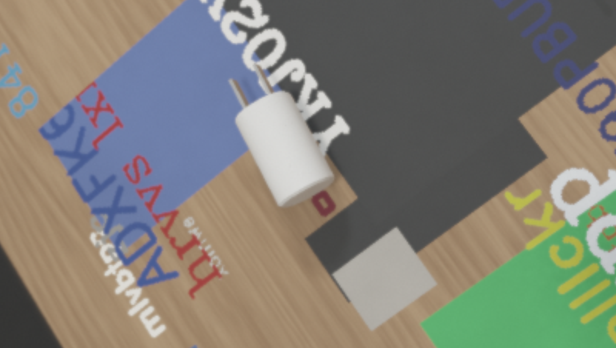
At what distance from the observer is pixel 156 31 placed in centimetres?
44.0

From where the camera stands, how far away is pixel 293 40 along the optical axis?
1.371ft

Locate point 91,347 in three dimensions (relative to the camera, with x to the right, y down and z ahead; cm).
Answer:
(-10.3, 8.2, 44.5)

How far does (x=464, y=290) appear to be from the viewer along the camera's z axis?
390 mm

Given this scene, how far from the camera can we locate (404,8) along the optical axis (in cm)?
40.2

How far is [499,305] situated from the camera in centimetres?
38.5

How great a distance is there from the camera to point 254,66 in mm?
406

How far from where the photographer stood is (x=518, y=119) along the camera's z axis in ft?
1.26

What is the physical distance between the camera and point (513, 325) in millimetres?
383
